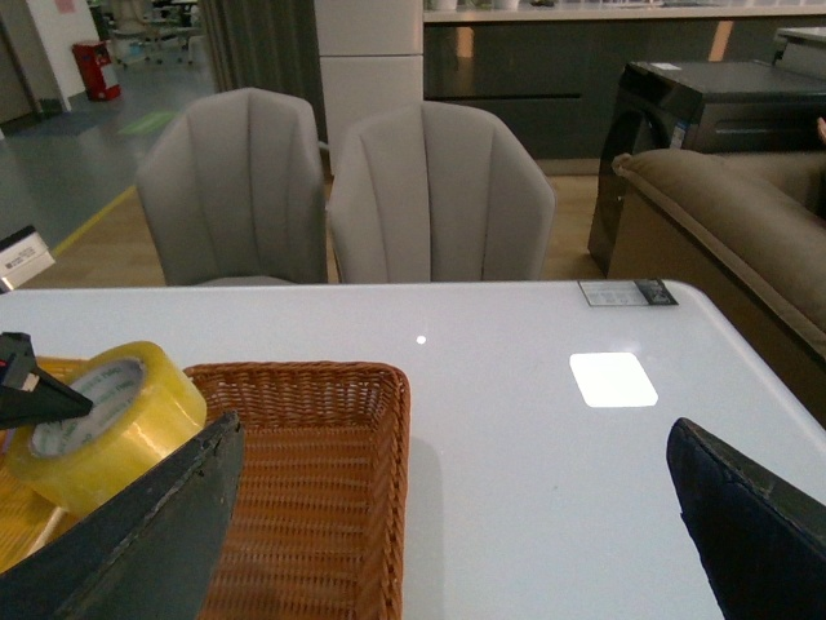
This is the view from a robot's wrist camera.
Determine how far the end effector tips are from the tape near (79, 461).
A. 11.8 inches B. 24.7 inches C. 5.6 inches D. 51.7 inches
A.
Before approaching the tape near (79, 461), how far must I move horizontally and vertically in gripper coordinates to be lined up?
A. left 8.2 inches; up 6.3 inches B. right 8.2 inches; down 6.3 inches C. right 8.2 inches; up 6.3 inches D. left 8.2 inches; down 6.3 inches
D.
